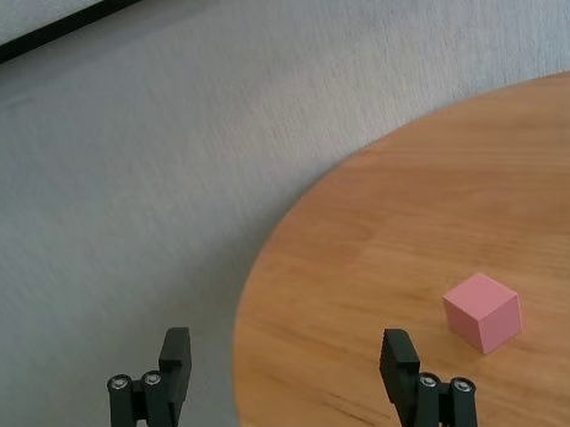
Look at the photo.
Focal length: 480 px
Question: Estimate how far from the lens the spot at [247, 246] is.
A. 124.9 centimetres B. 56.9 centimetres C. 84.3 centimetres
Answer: B

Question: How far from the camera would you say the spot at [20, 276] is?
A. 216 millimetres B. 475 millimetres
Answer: B

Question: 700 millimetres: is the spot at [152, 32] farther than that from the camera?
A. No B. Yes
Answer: A

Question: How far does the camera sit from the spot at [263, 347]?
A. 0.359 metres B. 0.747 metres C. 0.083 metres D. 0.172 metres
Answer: A

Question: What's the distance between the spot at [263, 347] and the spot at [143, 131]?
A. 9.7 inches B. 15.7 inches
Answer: A

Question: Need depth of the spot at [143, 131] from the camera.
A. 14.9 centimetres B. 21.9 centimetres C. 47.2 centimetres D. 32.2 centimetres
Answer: C

